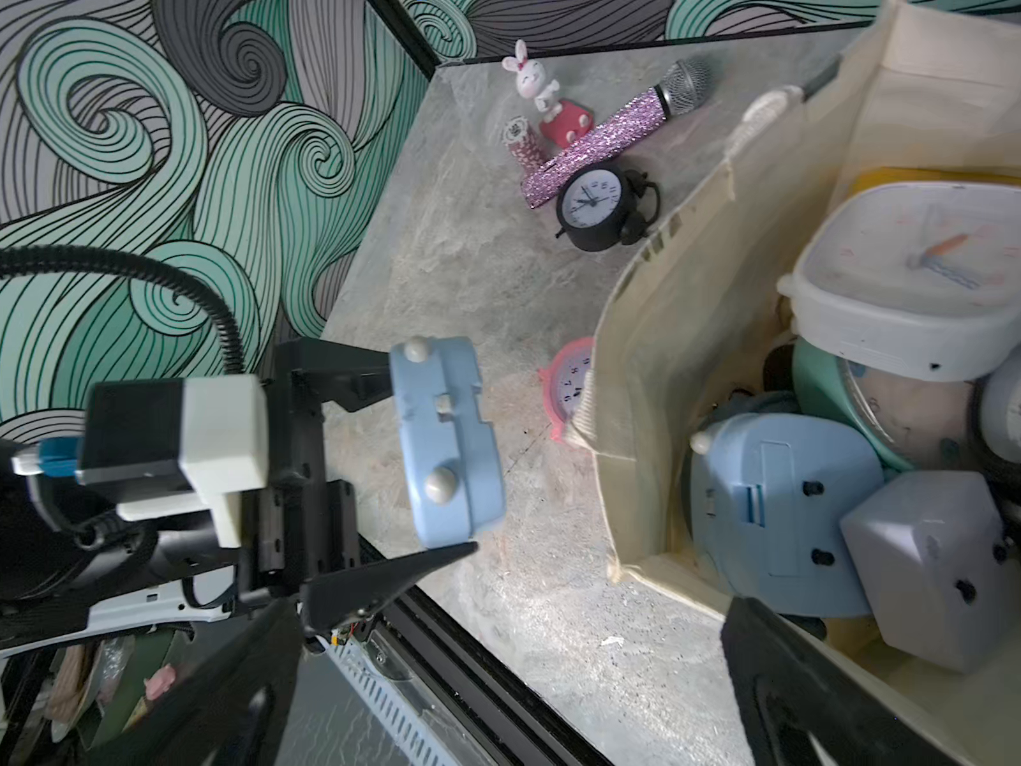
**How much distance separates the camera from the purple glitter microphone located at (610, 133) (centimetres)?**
51.8

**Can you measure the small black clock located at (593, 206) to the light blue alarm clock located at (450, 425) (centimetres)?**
39.3

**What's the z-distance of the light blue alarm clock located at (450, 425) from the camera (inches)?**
7.4

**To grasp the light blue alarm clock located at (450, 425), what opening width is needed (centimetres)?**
4.0

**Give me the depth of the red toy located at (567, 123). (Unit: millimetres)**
579

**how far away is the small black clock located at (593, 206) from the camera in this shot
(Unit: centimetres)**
49.9

